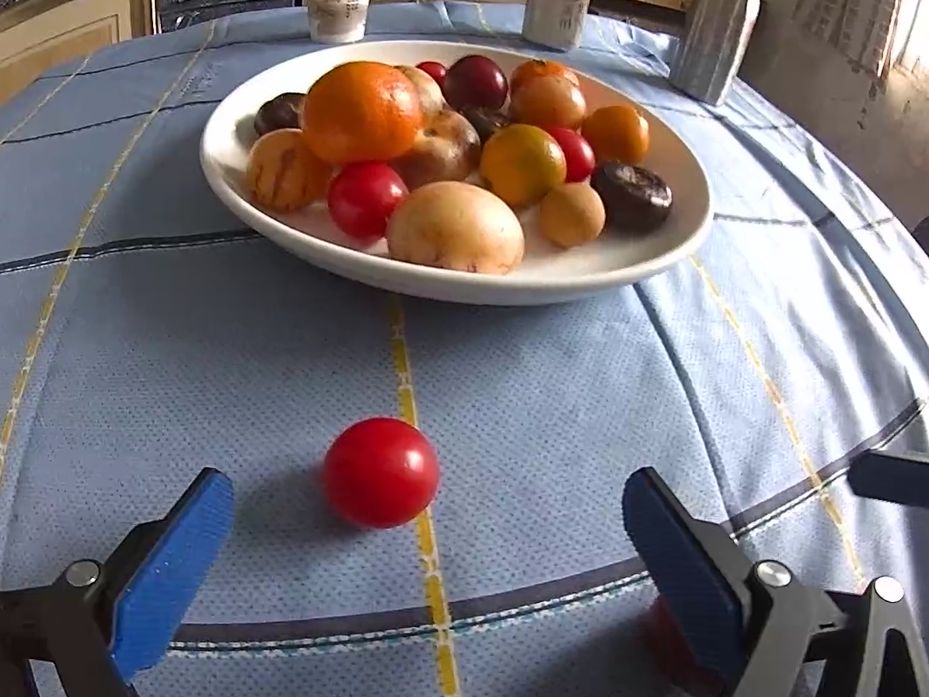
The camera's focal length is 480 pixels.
### To move the tan round fruit at pixel column 570, row 215 onto the spot of the small red tomato at pixel column 379, row 472 by the shortest path, which way does it go in the image, right or left?
left

### Suppose the tan round fruit at pixel column 570, row 215 and the small red tomato at pixel column 379, row 472 traded spots. Would the tan round fruit at pixel column 570, row 215 then be nearer the camera than the small red tomato at pixel column 379, row 472?
yes

### With image x growing to the right, if the target is the tan round fruit at pixel column 570, row 215 and the gripper is at the small red tomato at pixel column 379, row 472, is the error (target x minus gripper x) negative or positive?
positive

